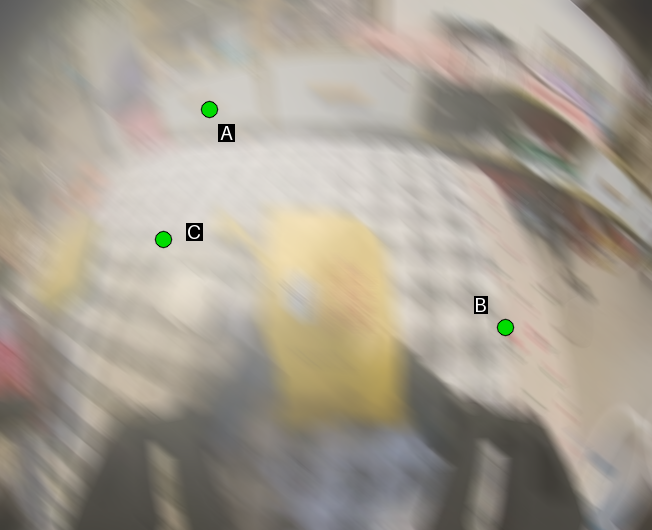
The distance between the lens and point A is 0.519 m.
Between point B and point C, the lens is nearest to point B.
